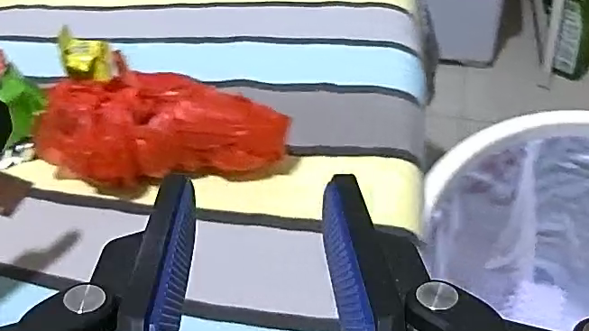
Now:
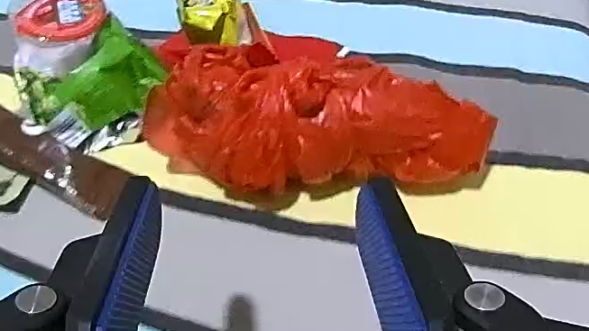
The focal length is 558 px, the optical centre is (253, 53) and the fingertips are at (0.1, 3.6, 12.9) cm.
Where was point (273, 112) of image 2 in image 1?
[117, 121]
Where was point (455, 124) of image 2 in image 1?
[254, 122]
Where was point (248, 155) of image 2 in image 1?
[102, 156]
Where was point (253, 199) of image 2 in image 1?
[114, 192]
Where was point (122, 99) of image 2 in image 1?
[19, 127]
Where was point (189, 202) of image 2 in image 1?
[71, 198]
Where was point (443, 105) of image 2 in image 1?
[245, 110]
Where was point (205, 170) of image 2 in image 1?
[78, 173]
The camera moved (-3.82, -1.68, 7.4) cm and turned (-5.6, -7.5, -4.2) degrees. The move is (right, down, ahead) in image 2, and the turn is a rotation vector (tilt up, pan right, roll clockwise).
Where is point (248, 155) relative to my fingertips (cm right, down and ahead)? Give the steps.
Match in image 1: (102, 156)
Lens distortion: too large to triangulate
Estimated depth ≈ 19.2 cm
Right of the camera = (x - centre x) × depth / focal length = (248 - 253) × 19.2 / 558 = -0.2 cm
Down from the camera = (y - centre y) × depth / focal length = (155 - 53) × 19.2 / 558 = 3.5 cm
From the fingertips = (right, down, depth) - fingertips = (-0.2, 3.5, 19.2) - (0.1, 3.6, 12.9) = (-0.3, -0.1, 6.3) cm
Between the fingers? no
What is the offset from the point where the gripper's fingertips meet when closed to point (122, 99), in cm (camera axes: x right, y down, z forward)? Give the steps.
Match in image 1: (19, 127)
Lens distortion: too large to triangulate
Estimated depth ≈ 24.4 cm
Right of the camera ≈ -5.9 cm
Down from the camera ≈ 2.1 cm
From the fingertips = (right, down, depth) - fingertips = (-5.9, 2.1, 24.4) - (0.1, 3.6, 12.9) = (-6.0, -1.5, 11.5) cm
Between the fingers? no
